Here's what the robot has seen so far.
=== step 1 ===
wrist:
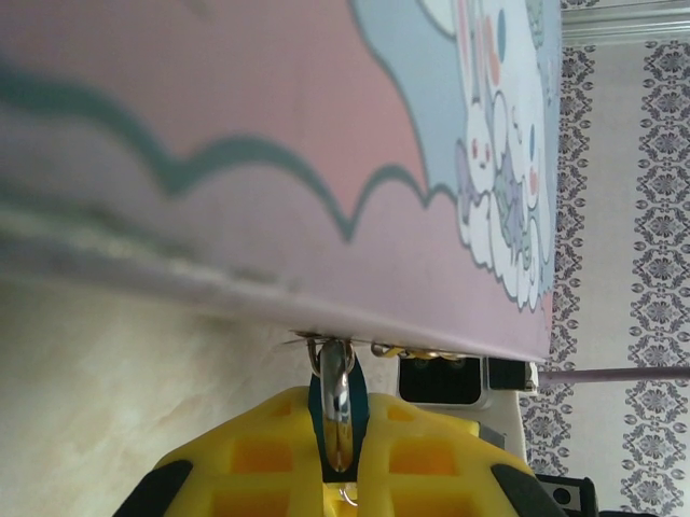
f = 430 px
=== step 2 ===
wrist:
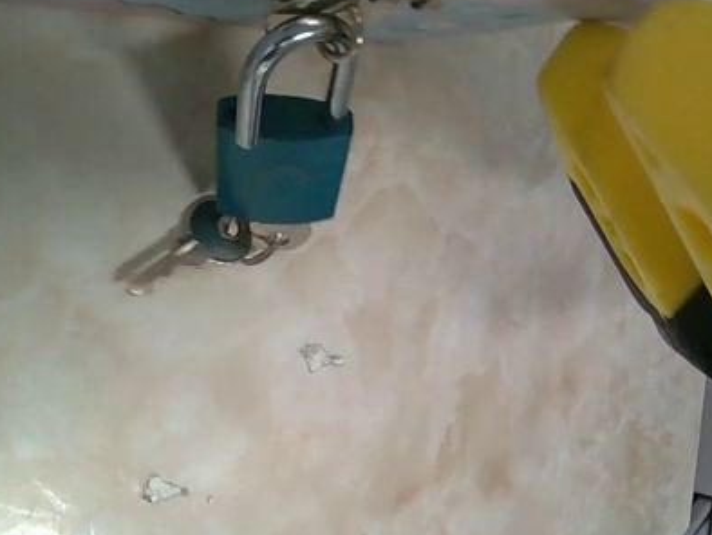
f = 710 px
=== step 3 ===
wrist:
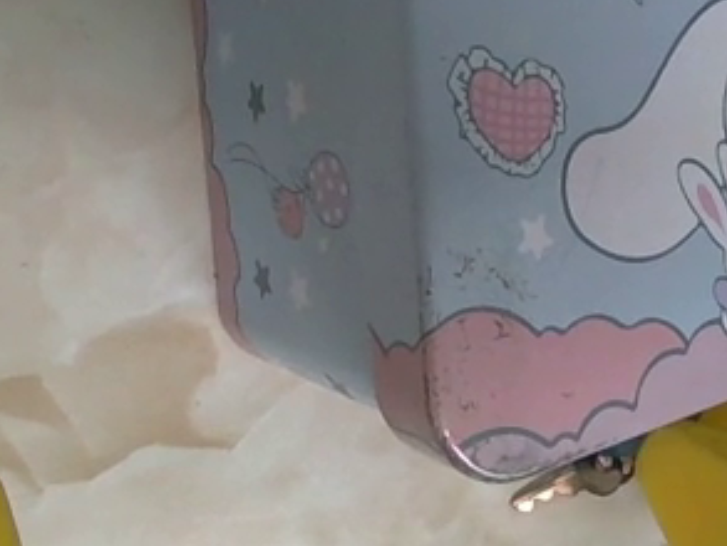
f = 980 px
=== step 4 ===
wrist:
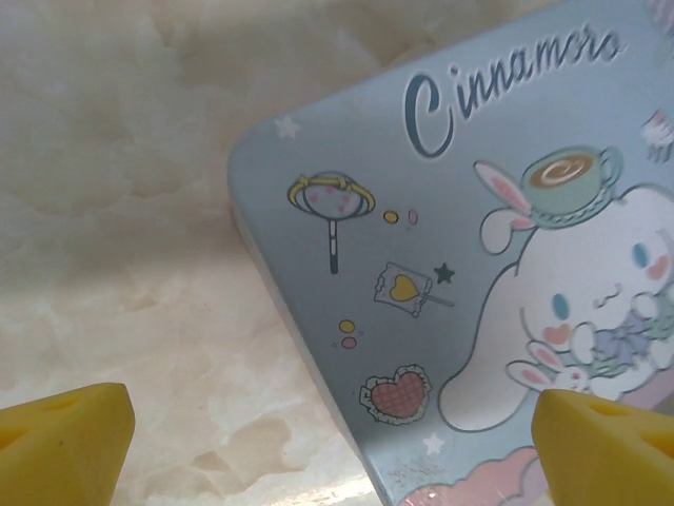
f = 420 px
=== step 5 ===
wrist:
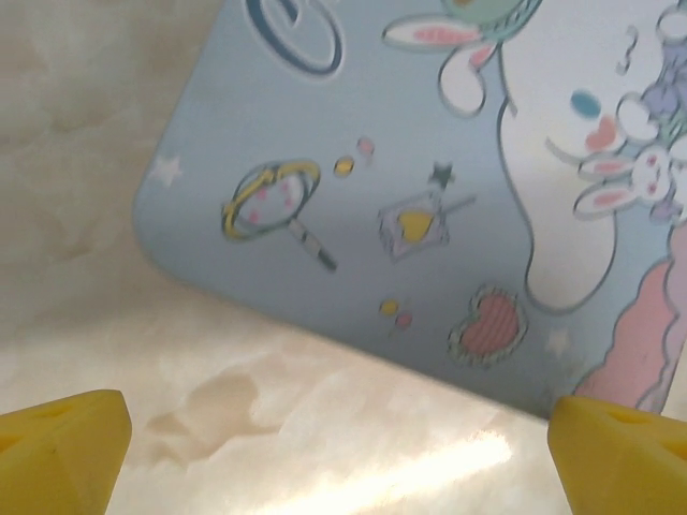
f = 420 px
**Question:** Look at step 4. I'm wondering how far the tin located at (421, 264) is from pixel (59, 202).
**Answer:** distance from pixel (59, 202) to the tin located at (421, 264) is roughly 13.9cm

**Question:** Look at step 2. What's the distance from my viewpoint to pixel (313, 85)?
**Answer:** The camera is separated from pixel (313, 85) by 17.1cm.

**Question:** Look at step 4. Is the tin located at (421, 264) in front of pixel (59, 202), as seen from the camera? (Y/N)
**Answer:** Y

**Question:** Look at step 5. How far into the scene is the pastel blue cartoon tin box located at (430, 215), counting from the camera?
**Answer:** Measured from the camera, the pastel blue cartoon tin box located at (430, 215) is 8.9cm away.

